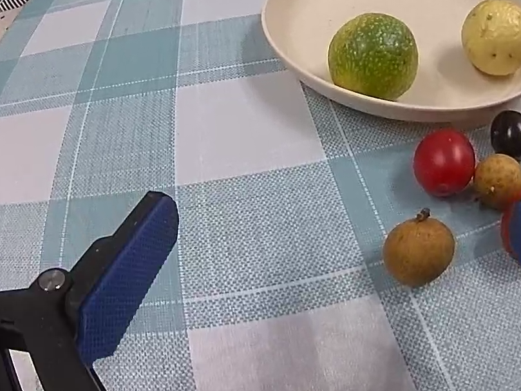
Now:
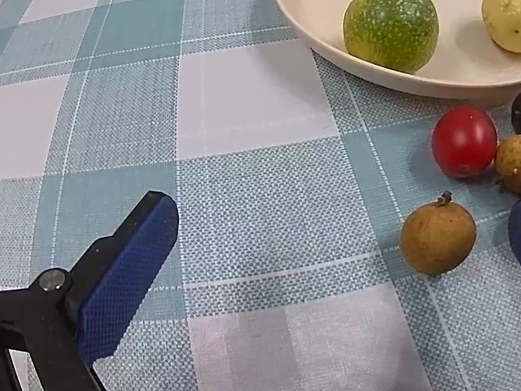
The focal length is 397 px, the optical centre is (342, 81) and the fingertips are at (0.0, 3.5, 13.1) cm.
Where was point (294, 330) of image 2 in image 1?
[287, 339]
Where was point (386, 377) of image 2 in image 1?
[376, 382]
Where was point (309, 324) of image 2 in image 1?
[300, 334]
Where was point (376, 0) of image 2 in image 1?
[357, 33]
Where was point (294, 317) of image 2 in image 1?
[286, 328]
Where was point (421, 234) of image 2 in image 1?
[401, 247]
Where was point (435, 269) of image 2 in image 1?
[416, 281]
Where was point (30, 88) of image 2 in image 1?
[34, 118]
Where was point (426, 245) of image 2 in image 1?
[406, 257]
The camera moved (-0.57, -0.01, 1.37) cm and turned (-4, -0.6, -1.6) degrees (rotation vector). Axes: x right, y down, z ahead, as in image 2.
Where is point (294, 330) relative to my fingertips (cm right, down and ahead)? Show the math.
In image 1: (287, 339)
Lens distortion: too large to triangulate
Estimated depth ≈ 12.4 cm
Right of the camera ≈ -1.8 cm
Down from the camera ≈ 9.1 cm
Offset = (right, down, depth) − fingertips = (-1.8, 9.1, 12.4) − (0.0, 3.5, 13.1) = (-1.8, 5.6, -0.7) cm
Would the fingertips close on that exact spot? no
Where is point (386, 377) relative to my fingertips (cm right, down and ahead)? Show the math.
In image 1: (376, 382)
Lens distortion: too large to triangulate
Estimated depth ≈ 11.1 cm
Right of the camera ≈ 1.6 cm
Down from the camera ≈ 10.5 cm
Offset = (right, down, depth) − fingertips = (1.6, 10.5, 11.1) − (0.0, 3.5, 13.1) = (1.6, 7.0, -2.0) cm
Would the fingertips close on that exact spot? no
